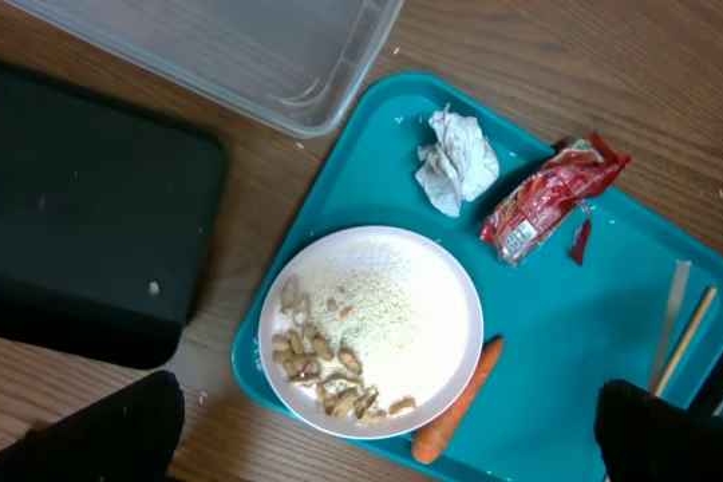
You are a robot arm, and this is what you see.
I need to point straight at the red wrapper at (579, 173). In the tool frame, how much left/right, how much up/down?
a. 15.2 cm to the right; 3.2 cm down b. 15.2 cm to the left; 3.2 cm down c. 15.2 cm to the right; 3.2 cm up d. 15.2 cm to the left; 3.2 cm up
a
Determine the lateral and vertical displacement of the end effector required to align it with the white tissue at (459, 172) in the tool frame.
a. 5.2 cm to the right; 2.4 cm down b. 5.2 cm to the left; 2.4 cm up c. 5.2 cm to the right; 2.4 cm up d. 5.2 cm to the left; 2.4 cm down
a
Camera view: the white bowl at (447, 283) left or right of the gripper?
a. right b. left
a
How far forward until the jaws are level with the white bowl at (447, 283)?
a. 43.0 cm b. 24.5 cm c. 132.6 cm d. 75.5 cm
b
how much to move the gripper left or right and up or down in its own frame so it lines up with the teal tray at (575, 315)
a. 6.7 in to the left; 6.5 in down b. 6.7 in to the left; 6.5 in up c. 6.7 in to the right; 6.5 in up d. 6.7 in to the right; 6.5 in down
d
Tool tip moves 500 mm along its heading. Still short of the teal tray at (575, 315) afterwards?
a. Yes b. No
b
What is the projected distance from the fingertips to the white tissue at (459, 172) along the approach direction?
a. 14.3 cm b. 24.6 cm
b
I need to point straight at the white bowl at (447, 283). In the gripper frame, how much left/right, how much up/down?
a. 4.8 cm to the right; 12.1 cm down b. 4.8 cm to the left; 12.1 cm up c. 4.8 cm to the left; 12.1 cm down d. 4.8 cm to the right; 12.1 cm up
a
